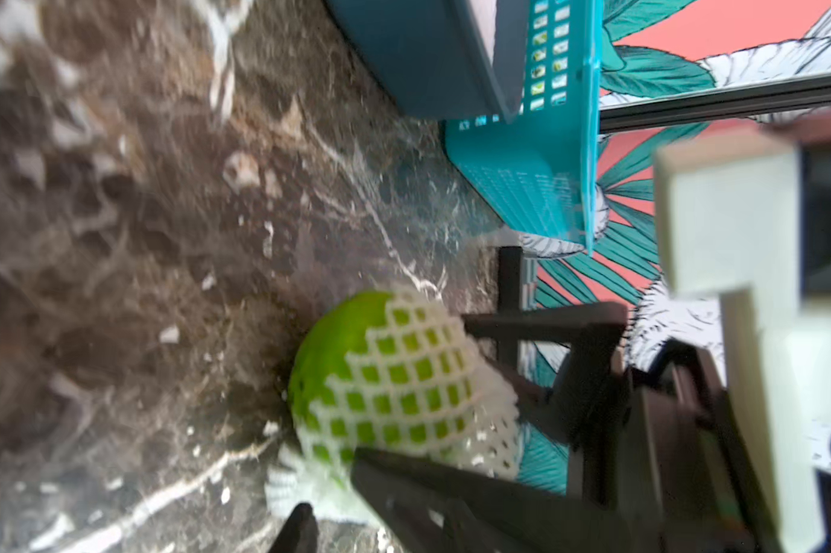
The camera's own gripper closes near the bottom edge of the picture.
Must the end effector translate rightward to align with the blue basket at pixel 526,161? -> Yes
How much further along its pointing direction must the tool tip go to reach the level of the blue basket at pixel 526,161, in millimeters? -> 231 mm
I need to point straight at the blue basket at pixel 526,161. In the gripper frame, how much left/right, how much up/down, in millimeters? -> Right by 105 mm / up by 36 mm
